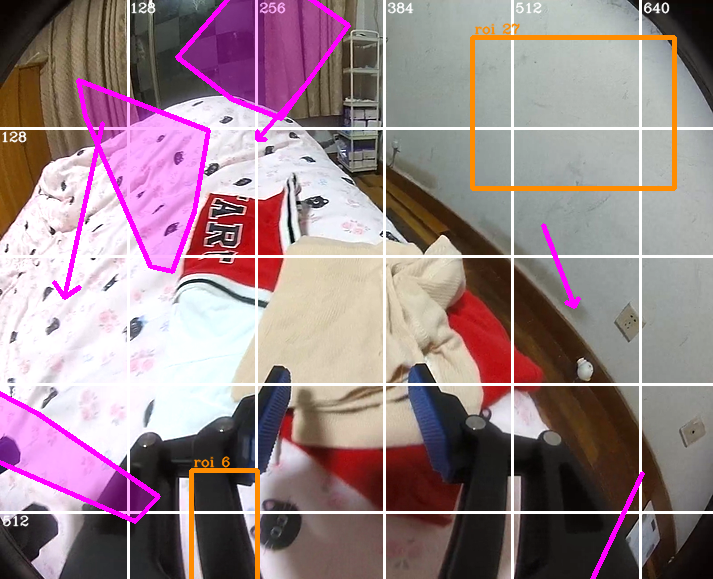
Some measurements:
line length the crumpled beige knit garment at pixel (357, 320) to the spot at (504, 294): 1003 millimetres
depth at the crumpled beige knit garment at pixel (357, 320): 164 millimetres
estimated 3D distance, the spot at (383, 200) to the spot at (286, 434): 1487 millimetres
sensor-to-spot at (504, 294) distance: 964 millimetres
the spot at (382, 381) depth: 134 millimetres
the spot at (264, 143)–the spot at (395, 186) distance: 1216 millimetres
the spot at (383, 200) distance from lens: 1469 millimetres
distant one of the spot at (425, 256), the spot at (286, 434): The spot at (425, 256)
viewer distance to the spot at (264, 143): 518 millimetres
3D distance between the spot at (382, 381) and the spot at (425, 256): 108 millimetres
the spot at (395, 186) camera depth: 1582 millimetres
